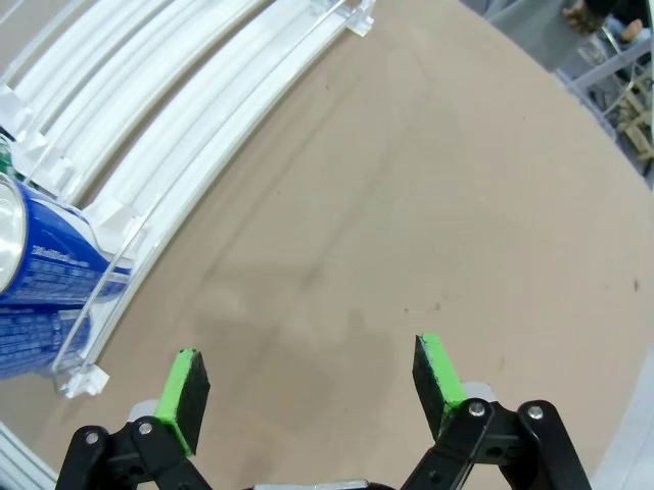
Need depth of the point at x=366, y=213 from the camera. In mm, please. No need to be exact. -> It's 272 mm away.
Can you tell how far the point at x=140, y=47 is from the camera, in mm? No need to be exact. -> Roughly 247 mm.
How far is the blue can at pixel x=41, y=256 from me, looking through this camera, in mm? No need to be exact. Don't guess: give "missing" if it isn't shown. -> About 116 mm.
